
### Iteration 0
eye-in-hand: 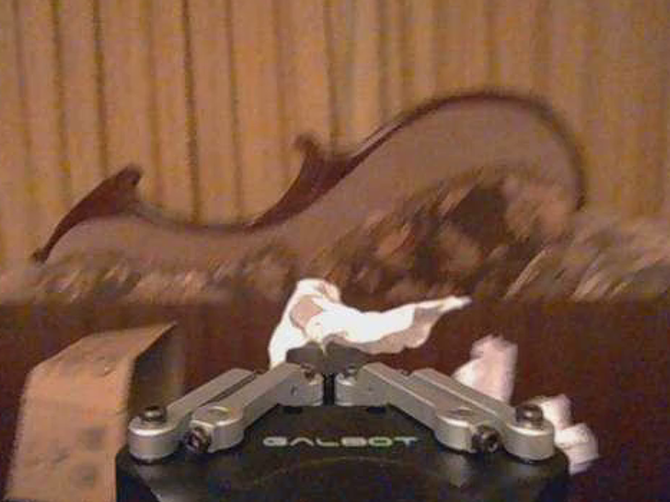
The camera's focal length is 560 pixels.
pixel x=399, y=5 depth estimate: 2.1 metres

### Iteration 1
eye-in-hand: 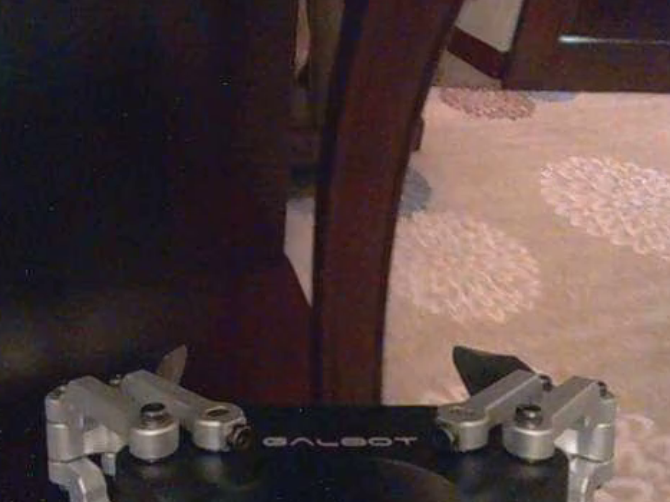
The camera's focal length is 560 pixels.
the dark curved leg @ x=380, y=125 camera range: 0.4 metres
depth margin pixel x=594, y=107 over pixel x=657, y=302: 0.7 metres
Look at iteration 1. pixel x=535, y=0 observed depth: 1.7 metres
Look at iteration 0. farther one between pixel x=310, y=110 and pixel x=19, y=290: pixel x=310, y=110
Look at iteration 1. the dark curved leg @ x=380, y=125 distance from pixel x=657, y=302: 0.9 metres
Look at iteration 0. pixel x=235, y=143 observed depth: 2.2 metres
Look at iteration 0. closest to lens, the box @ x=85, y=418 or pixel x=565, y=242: the box @ x=85, y=418
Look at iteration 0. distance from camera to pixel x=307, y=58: 2.1 metres
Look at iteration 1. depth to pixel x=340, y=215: 0.5 metres
